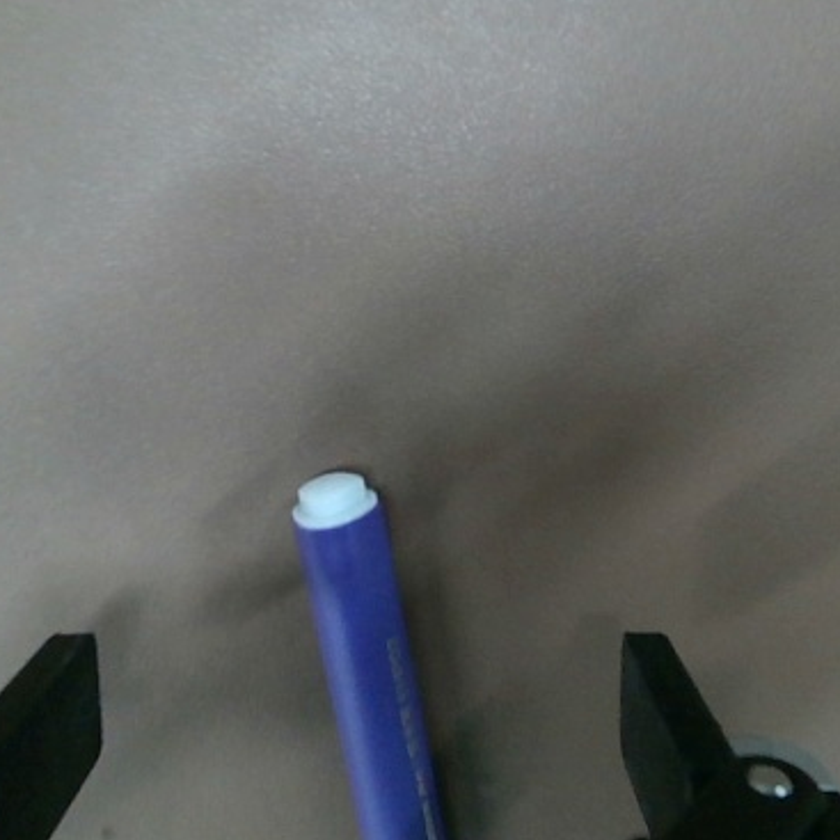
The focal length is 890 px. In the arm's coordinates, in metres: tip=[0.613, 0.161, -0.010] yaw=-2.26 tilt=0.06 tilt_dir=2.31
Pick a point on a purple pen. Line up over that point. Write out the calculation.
Purple pen: pixel (342, 527)
Where the gripper would land: (360, 654)
Error right in the picture ~ -0.001 m
Error up in the picture ~ 0.031 m
Picture right, in the arm's axes = (cos(yaw), sin(yaw)) = (cos(-2.26), sin(-2.26)) = (-0.636, -0.772)
Picture up, in the arm's axes = (-sin(yaw), cos(yaw)) = (0.772, -0.636)
Move = error right * picture right + error up * picture up = -0.001 * (-0.636, -0.772) + 0.031 * (0.772, -0.636) = (0.025, -0.019) m
Goal = tip + move = (0.613, 0.161) + (0.025, -0.019) = (0.638, 0.142) m
Distance to move = sqrt(0.025**2 + (-0.019)**2) = 0.031 m
Already lined up (within 0.02 m)? 0.031 >= 0.02, so no
